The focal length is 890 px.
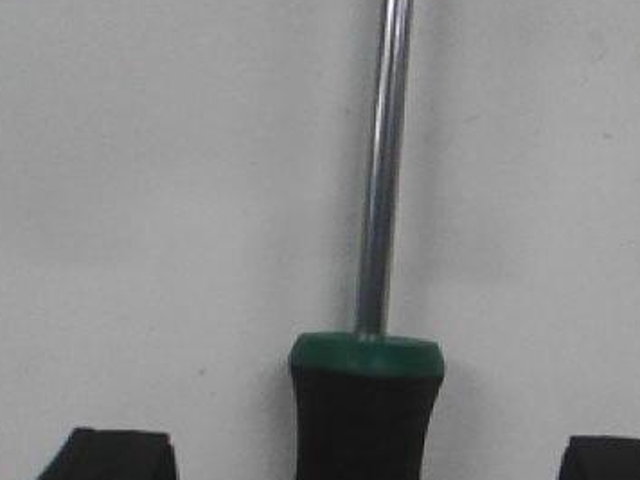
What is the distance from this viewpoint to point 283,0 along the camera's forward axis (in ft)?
0.564

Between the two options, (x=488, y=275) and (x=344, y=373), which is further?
(x=488, y=275)

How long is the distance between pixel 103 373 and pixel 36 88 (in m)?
0.056

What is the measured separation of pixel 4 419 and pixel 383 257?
3.11 inches

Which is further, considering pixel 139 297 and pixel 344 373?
pixel 139 297

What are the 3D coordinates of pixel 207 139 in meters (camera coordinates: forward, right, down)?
(0.172, -0.021, -0.019)

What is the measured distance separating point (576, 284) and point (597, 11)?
0.170 feet

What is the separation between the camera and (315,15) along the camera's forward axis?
0.562 ft

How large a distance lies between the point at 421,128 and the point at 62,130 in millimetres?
68

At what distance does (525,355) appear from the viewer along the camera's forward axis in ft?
0.545

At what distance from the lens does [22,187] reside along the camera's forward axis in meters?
0.175

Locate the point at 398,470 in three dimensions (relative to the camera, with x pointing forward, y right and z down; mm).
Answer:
(141, 12, 37)

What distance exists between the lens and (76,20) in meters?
0.175

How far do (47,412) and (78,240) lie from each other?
1.31 inches

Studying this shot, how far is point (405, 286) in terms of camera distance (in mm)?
168

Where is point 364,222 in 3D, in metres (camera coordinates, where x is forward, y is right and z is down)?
(0.161, 0.008, -0.003)

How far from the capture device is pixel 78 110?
0.174 meters

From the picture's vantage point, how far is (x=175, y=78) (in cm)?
17.3

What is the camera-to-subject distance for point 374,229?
0.159 m

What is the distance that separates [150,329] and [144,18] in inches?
2.34

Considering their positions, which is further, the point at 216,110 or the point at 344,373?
the point at 216,110
